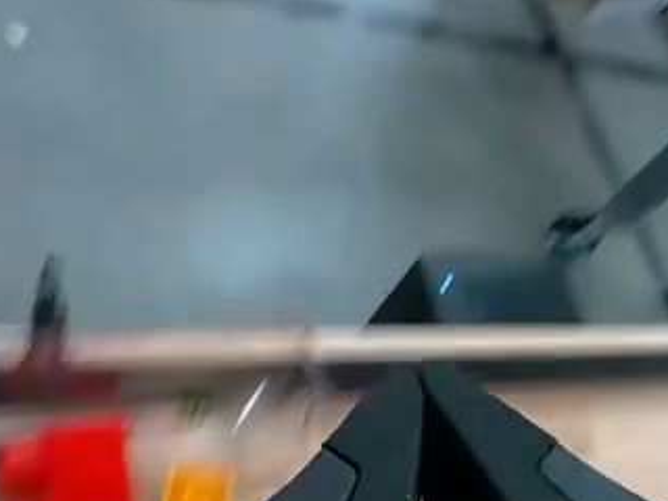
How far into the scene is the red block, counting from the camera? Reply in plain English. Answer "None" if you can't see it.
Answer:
About 30.6 centimeters from the camera.
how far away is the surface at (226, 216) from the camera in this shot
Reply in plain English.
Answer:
Roughly 148.7 centimeters from the viewpoint.
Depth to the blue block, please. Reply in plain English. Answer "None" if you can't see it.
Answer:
None
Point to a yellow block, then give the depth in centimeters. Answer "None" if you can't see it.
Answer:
(193, 491), 32.7 centimeters
